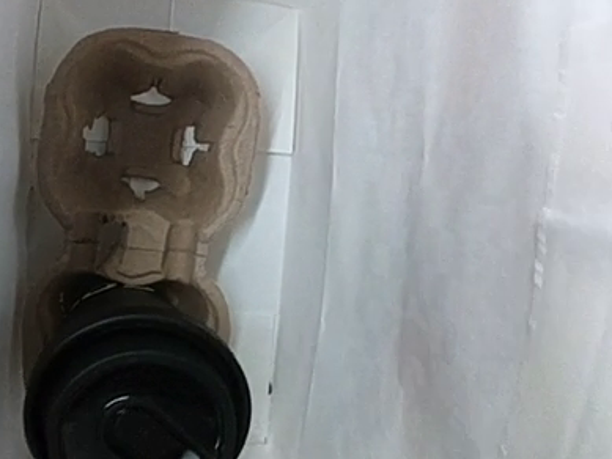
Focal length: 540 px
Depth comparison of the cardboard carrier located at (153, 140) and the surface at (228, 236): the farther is the surface at (228, 236).
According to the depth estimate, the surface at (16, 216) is 0.222 m from the camera.
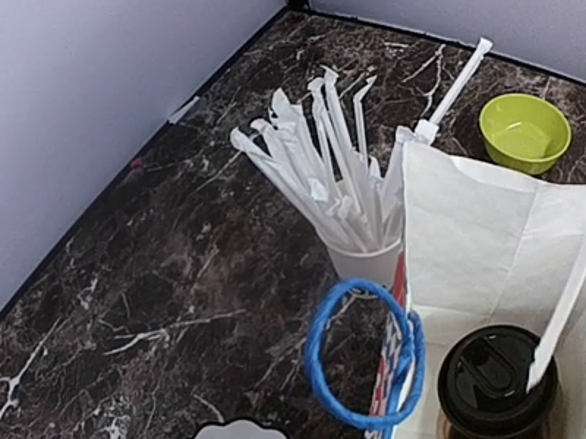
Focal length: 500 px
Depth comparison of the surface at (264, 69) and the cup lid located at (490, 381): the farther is the surface at (264, 69).
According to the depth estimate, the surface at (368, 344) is 0.487 m from the camera.
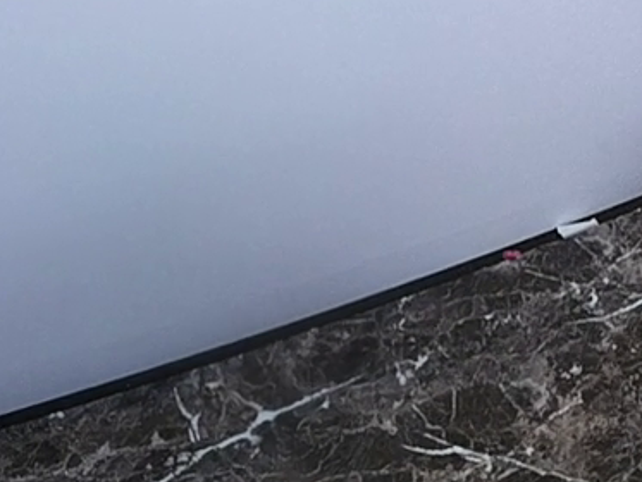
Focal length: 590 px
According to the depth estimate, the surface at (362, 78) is 0.513 m from the camera.
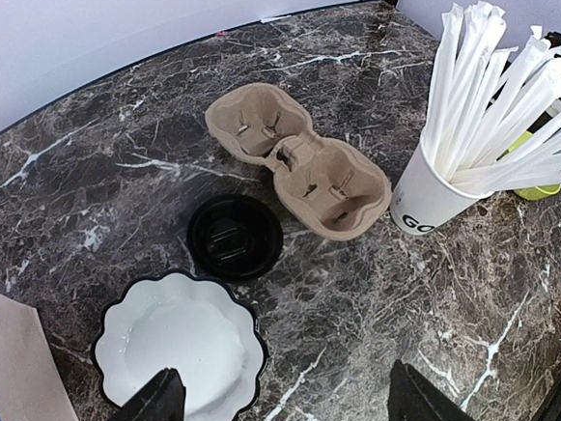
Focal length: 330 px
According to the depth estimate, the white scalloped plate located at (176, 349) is 0.261 m from the camera.
